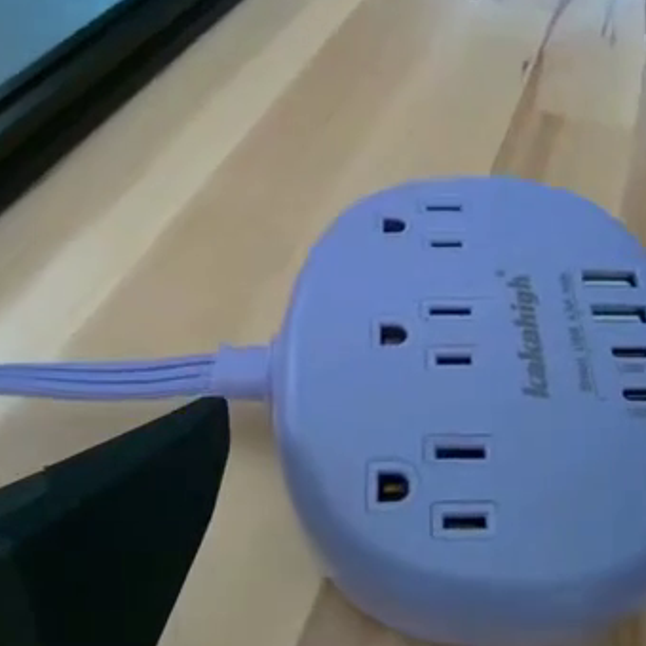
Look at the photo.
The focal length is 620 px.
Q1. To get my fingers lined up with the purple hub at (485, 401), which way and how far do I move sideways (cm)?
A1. right by 0.5 cm

